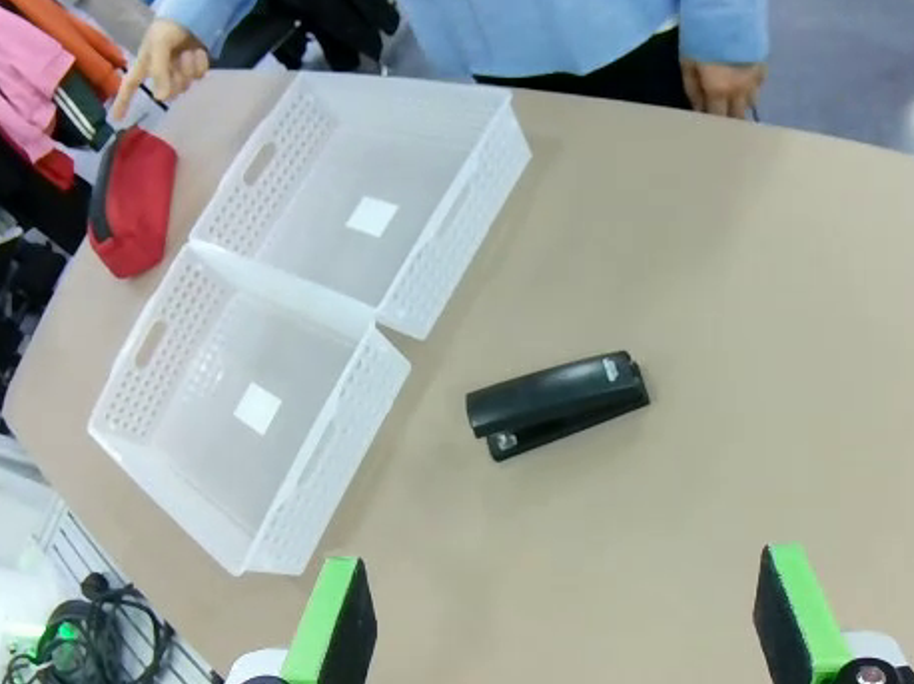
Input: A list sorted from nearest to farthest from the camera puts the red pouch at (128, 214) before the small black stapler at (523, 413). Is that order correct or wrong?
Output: wrong
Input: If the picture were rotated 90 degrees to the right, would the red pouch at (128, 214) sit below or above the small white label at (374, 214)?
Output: above
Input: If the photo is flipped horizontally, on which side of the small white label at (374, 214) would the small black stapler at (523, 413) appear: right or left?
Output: left
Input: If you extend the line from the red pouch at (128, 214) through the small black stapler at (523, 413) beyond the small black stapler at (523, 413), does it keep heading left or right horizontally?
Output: right
